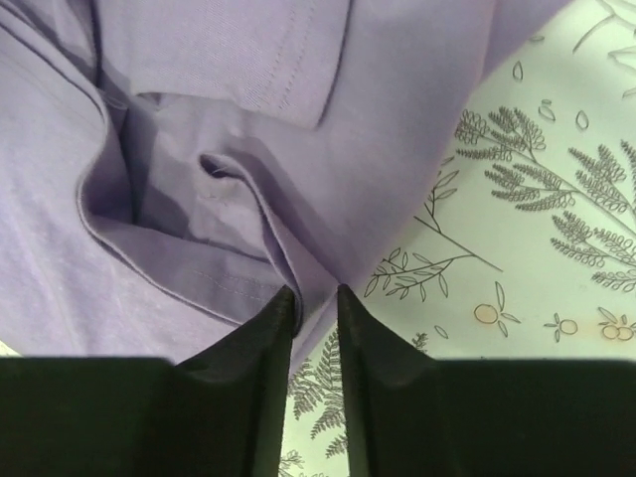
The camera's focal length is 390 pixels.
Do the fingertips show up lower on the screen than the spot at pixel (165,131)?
yes
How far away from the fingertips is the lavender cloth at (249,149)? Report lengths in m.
0.061 metres
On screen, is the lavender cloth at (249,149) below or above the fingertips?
above
